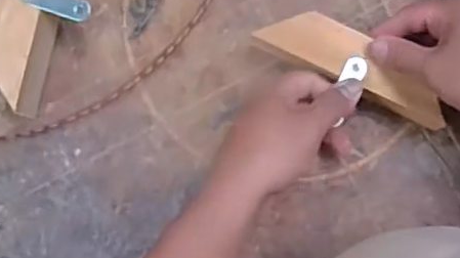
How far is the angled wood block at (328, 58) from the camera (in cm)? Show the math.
Opposite edges: (253, 31), (445, 126)
Actual size ≈ 16.0 cm
Size in pixels = √((445 - 253)² + (126 - 31)²) = 214 px
Focal length ≈ 630 px
Depth = focal length · actual size / size in pixels = 630 · 16.0 / 214 = 47.1 cm
